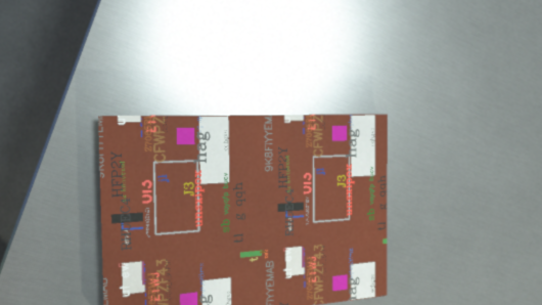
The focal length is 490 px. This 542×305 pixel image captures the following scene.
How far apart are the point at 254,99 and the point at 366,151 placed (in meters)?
0.10

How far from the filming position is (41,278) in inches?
13.19

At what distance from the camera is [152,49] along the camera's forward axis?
1.134 feet

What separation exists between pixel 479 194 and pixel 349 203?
0.13m

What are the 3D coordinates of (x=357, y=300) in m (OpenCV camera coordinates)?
(0.071, 0.121, 0.404)

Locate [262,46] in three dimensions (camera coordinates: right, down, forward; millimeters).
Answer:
(-6, -79, 368)

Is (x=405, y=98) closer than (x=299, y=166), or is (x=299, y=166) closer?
(x=299, y=166)

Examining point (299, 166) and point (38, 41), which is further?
point (38, 41)

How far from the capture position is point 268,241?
365 millimetres

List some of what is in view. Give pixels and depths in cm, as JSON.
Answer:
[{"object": "book", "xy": [239, 214], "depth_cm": 35.7}]

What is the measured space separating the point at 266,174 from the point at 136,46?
0.13m

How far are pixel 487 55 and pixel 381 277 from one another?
0.696 feet

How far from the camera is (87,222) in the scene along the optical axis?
34.1cm

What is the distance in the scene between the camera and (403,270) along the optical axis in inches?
16.33

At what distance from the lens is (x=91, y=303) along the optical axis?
0.34m

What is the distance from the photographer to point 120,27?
33.9 centimetres

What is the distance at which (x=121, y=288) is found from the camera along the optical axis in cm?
33.7
